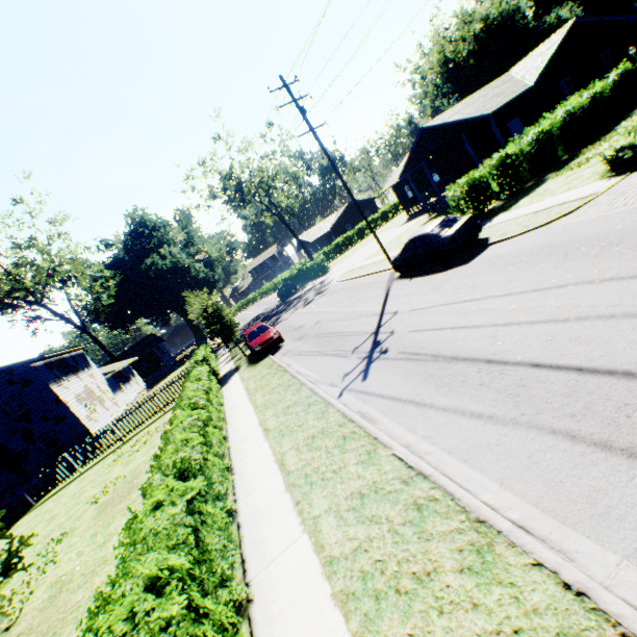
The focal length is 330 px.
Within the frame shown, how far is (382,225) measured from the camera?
5839cm

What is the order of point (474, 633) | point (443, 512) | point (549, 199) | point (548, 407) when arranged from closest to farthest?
1. point (474, 633)
2. point (443, 512)
3. point (548, 407)
4. point (549, 199)

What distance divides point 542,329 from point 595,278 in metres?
1.79

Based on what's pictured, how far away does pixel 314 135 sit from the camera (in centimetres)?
1839

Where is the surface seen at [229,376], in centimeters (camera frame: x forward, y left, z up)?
(2025, 544, -355)

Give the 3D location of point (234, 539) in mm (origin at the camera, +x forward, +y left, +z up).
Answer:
(5862, 1496, -3949)

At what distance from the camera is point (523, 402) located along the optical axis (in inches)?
205

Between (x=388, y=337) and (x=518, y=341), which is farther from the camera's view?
(x=388, y=337)

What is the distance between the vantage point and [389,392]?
7792 millimetres

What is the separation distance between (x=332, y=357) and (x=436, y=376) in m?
5.55

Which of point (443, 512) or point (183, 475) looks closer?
point (443, 512)

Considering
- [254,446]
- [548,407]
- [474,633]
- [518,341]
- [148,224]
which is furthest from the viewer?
[148,224]

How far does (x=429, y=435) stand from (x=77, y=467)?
2515 centimetres

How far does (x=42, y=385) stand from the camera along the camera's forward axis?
24.5 meters

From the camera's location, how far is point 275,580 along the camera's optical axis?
482cm

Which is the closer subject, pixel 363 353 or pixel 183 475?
pixel 183 475

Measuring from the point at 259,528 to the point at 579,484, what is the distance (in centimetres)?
505

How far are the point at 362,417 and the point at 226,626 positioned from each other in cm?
431

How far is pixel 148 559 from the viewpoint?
413 centimetres

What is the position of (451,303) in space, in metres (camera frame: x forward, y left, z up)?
(10.24, -4.06, 0.45)

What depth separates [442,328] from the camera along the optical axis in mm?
9090

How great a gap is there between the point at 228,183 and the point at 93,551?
160ft

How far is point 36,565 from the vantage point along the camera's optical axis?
11401 millimetres
